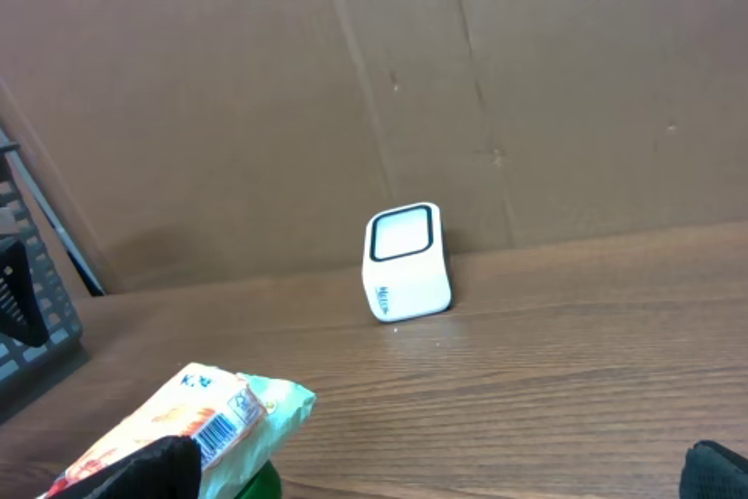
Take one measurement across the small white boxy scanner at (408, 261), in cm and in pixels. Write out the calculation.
Real span ≈ 8.9 cm
Opposite edges: (364, 268), (446, 256)
Span in the image = sqrt((446 - 364)^2 + (268 - 256)^2) = 83 px
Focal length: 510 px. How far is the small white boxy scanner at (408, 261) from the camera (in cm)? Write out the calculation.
Depth = focal length * real span / span in the image = 510 * 8.9 / 83 = 54.7 cm
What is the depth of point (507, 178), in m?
0.62
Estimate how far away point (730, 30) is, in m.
0.48
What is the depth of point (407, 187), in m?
0.66
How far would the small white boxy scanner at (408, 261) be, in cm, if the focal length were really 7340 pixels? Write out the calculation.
Depth = focal length * real span / span in the image = 7340 * 8.9 / 83 = 787.1 cm
